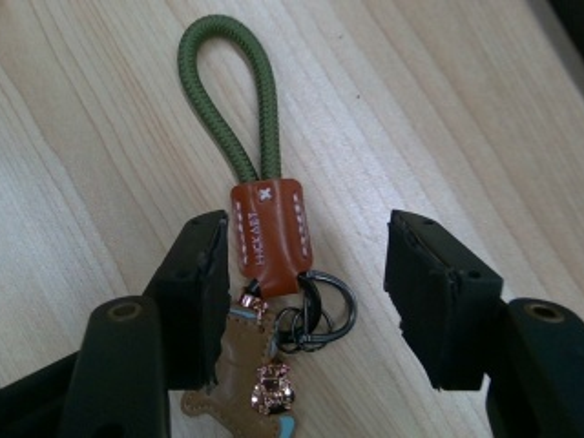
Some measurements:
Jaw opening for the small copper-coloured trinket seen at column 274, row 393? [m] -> about 0.013 meters
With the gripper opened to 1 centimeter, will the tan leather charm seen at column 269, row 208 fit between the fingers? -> no
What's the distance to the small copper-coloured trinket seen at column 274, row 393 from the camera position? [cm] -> about 13.6 centimeters
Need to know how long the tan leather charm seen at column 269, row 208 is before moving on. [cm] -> about 3.8 centimeters
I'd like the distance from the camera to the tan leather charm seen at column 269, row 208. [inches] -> about 5.3 inches
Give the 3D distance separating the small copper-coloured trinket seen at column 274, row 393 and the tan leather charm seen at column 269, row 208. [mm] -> about 64 millimeters
